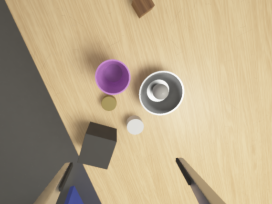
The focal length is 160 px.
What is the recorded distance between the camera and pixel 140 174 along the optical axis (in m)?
0.538

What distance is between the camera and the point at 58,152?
140.9 cm

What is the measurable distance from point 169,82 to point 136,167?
28.8 centimetres

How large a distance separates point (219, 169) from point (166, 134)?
0.235 metres

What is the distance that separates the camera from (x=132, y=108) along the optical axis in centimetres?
47.2

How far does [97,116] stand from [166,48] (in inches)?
10.47

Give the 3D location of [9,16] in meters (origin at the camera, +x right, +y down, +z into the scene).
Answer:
(-0.881, -0.598, 1.086)

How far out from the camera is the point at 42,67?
412mm

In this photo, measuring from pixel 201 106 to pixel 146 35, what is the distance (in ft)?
0.841

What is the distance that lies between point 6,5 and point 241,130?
152.8 centimetres

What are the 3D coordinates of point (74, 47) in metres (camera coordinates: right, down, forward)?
(-0.158, -0.138, 0.409)

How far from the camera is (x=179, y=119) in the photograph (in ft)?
1.636

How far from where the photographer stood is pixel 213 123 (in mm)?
515

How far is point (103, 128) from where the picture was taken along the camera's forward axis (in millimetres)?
454

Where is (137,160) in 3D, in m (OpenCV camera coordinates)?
(0.005, 0.187, 0.522)

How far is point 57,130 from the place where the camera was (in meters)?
1.352

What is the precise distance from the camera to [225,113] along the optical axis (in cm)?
51.0
